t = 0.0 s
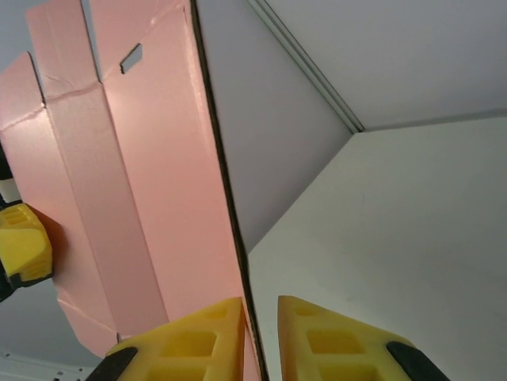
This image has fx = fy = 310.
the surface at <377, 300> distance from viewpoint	41.1 centimeters.
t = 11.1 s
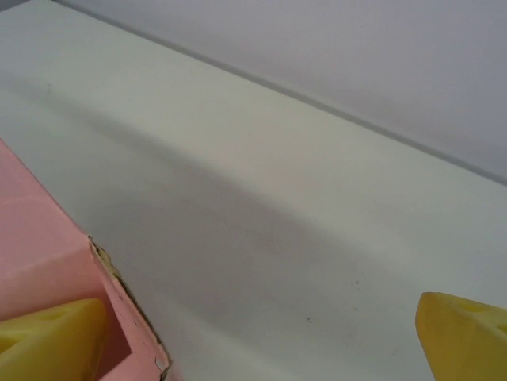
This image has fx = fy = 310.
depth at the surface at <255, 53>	52.6 centimeters.
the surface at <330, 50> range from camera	46.6 centimeters.
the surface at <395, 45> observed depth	41.9 centimeters.
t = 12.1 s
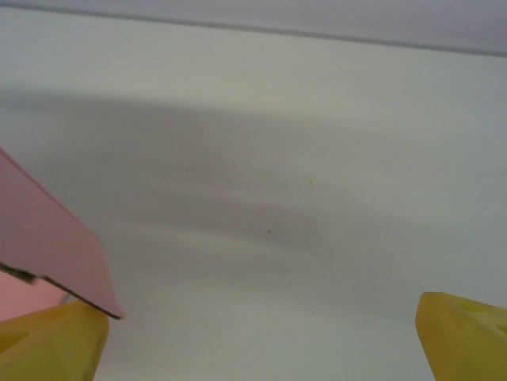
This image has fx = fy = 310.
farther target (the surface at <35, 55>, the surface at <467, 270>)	The surface at <35, 55>.
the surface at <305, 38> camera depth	45.9 centimeters.
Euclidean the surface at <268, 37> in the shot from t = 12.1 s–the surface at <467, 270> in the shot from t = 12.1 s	39.2 centimeters.
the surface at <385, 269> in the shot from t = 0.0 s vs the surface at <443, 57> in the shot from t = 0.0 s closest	The surface at <385, 269> in the shot from t = 0.0 s.
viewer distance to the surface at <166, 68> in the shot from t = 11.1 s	52.1 centimeters.
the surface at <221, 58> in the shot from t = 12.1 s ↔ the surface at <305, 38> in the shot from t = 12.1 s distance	13.0 centimeters.
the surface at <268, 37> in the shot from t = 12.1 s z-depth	46.1 centimeters.
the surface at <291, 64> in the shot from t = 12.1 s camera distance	43.0 centimeters.
